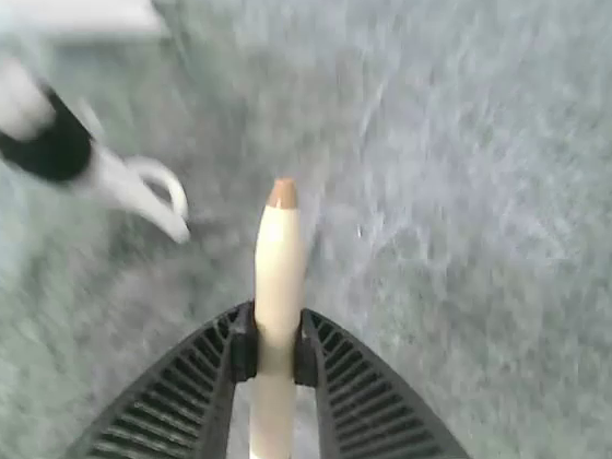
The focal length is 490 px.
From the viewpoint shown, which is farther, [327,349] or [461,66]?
[461,66]

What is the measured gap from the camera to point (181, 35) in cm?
24.2

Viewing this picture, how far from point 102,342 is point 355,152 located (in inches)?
5.54

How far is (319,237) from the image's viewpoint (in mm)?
217

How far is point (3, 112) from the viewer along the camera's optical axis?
13.0cm

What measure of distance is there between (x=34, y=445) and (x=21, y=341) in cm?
4.5

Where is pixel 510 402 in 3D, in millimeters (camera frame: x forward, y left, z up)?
(196, -82, -70)

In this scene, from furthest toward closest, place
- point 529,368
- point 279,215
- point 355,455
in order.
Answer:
point 529,368 > point 279,215 > point 355,455

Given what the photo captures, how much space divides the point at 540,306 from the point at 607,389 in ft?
0.132

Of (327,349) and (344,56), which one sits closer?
(327,349)

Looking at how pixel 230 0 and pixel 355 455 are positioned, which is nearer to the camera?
pixel 355 455

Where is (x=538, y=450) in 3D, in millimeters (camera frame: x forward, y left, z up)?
(192, -91, -87)

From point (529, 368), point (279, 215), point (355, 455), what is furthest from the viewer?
point (529, 368)

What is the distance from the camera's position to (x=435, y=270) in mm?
210

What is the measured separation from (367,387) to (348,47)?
0.581 feet

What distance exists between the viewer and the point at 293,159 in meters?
0.225

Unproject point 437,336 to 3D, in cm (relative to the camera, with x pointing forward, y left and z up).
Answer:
(20.4, -5.5, -4.5)

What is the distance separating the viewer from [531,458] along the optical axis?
7.54 inches

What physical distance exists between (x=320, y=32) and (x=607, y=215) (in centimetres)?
15.1

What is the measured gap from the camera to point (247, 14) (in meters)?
0.241

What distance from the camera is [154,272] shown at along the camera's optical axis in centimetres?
22.1

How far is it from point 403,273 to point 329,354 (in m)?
0.105

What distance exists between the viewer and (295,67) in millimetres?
234
